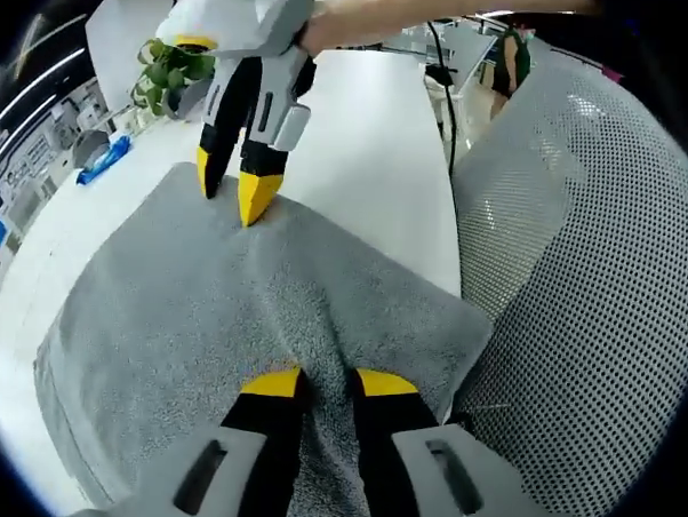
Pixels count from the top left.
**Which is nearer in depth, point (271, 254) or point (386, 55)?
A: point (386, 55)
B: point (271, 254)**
B

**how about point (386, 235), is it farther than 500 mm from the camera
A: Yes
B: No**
B

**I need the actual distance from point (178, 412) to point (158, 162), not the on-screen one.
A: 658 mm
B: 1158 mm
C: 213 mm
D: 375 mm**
D

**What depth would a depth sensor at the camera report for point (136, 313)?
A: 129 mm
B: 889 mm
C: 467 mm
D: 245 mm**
A

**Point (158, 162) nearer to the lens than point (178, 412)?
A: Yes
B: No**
B

